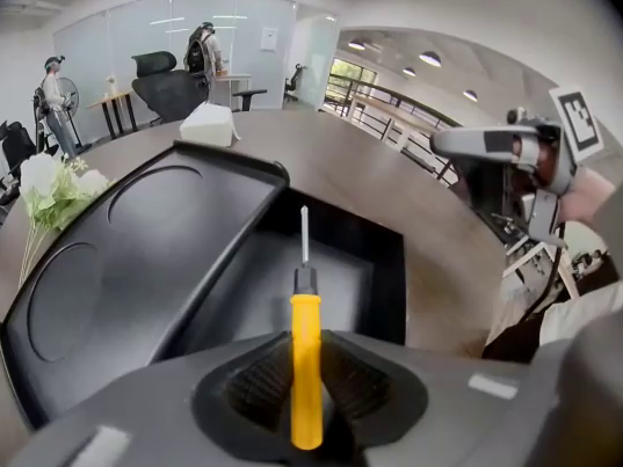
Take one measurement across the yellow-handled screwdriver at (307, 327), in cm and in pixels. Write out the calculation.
Actual size ≈ 1.8 cm
Edges: (291, 327), (320, 327)
Size in pixels = 320 - 291 = 29 px
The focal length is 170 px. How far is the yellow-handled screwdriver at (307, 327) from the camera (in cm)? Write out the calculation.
Distance from the camera = focal length * actual size / size in pixels = 170 * 1.8 / 29 = 10.6 cm
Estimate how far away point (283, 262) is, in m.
0.169
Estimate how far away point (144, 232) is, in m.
0.091
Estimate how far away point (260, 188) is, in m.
0.133
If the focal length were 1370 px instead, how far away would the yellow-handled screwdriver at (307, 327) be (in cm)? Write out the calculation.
Distance from the camera = focal length * actual size / size in pixels = 1370 * 1.8 / 29 = 85.0 cm
